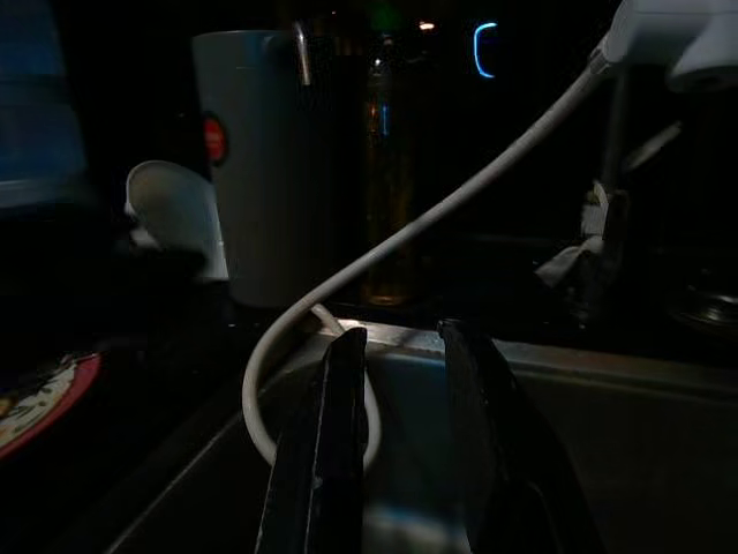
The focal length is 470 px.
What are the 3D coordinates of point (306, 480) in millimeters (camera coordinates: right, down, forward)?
(-10, 30, 66)

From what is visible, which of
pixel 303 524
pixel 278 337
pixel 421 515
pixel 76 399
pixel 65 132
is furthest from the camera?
pixel 65 132

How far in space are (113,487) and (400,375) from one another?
0.241m

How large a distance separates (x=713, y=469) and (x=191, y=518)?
389mm

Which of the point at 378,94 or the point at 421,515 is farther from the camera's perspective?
the point at 421,515

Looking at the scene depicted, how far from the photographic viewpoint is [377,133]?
0.401 metres

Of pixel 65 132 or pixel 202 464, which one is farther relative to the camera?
pixel 65 132

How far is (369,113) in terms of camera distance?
1.307 feet

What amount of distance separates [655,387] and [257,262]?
35.4cm

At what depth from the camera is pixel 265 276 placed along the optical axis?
43.1 cm

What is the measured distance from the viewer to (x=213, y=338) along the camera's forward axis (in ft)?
1.293

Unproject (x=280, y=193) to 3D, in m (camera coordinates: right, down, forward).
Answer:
(-0.084, -0.072, 0.404)

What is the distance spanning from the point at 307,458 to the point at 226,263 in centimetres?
41.1

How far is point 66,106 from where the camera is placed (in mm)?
520

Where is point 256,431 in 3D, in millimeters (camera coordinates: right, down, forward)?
(-78, 102, 299)

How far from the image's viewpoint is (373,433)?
0.369 metres

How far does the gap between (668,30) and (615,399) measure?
27.8 cm

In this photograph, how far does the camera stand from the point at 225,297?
0.470 metres

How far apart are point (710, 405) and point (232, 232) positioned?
1.383 feet

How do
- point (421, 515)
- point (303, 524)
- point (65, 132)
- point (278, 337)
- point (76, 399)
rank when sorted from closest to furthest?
point (303, 524)
point (76, 399)
point (278, 337)
point (421, 515)
point (65, 132)

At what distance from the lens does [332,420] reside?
0.075 meters

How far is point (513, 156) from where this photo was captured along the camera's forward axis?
0.316m

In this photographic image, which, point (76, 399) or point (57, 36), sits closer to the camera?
point (76, 399)
